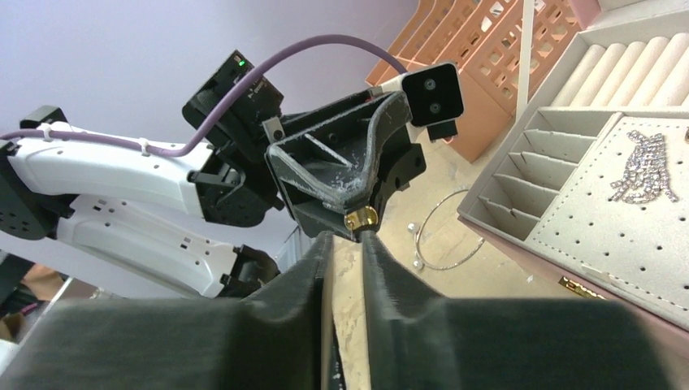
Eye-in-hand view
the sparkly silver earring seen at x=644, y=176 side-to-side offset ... right: 15.0 cm
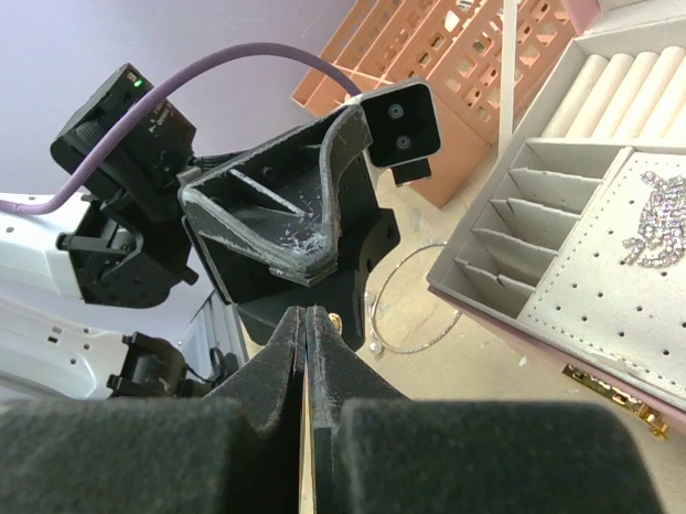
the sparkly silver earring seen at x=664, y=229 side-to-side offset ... right: 14.2 cm
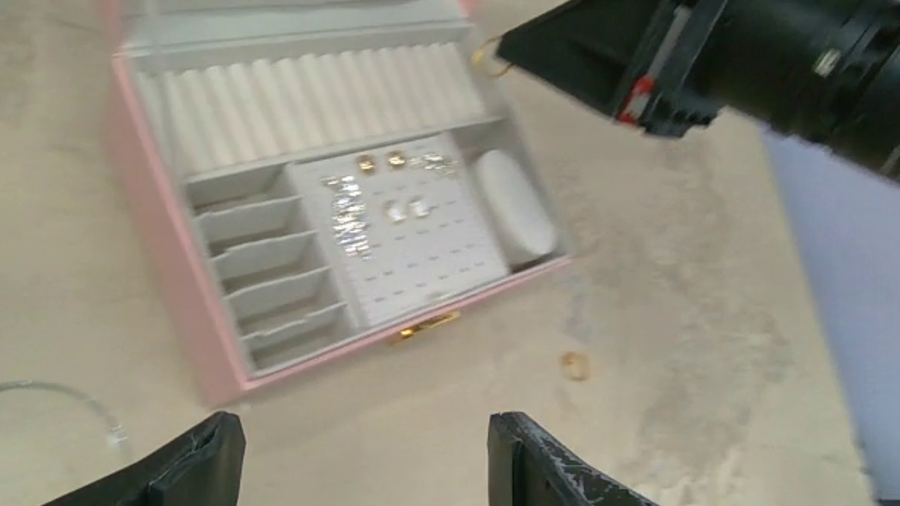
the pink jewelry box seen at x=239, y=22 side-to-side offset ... left: 8.1 cm
